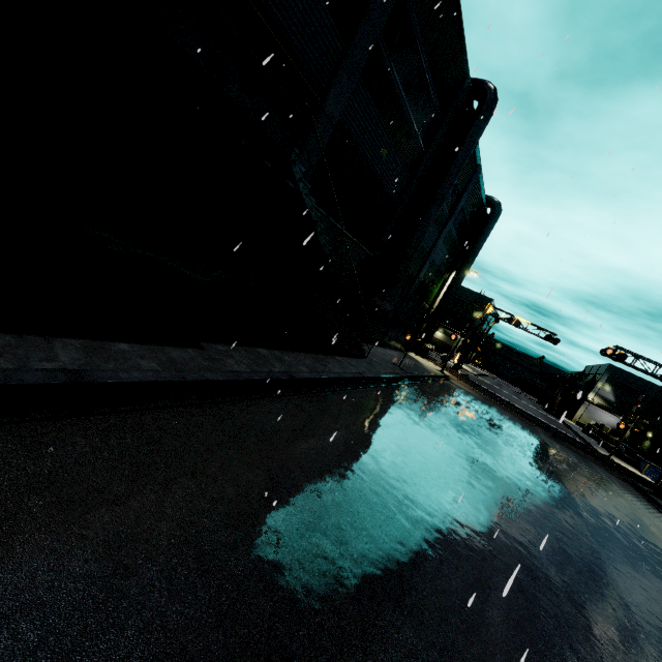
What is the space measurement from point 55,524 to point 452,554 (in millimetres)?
5461

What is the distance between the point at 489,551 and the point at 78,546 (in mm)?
6439

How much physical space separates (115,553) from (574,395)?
96893 mm

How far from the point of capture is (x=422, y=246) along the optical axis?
914 inches

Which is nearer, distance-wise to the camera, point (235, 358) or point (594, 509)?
point (235, 358)

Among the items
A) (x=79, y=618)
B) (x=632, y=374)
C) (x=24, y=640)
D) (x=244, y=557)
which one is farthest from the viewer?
(x=632, y=374)

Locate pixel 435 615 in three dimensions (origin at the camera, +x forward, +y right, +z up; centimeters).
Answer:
(408, 129, -351)

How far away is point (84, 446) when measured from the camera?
3.86 meters

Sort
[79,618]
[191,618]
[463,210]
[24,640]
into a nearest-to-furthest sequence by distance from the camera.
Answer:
[24,640] → [79,618] → [191,618] → [463,210]

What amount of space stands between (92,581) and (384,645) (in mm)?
2838

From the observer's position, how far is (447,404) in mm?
18109

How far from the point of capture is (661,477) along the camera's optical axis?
3155cm

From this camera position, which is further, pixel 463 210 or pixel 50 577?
pixel 463 210

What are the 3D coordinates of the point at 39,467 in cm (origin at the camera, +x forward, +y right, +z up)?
(336, -295, -138)

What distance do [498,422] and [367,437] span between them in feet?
54.1

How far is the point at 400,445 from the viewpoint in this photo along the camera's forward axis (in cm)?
893

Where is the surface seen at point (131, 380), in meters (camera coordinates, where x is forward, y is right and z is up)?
(5.05, -3.04, -0.75)

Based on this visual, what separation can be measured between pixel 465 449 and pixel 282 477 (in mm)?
8781

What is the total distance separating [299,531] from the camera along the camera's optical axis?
14.0 feet

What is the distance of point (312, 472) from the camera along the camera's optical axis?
568 centimetres

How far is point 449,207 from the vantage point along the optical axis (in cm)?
2391

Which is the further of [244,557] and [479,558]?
[479,558]

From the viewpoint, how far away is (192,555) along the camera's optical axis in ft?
10.8
